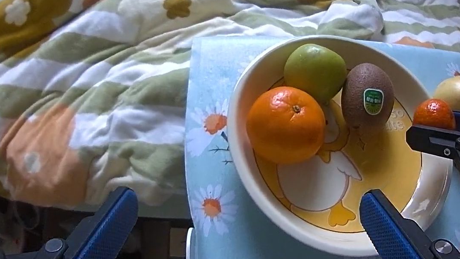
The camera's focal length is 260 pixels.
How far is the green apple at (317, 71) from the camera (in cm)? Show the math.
True size ≈ 5.0 cm
Endpoints: (289, 56), (342, 86)
Size in the image = √((342 - 289)² + (86 - 56)²) = 61 px
Distance = focal length × true size / size in the image = 260 × 5.0 / 61 = 21.3 cm
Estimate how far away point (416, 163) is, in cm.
20.7
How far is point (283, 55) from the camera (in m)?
0.23
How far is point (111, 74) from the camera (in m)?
0.48
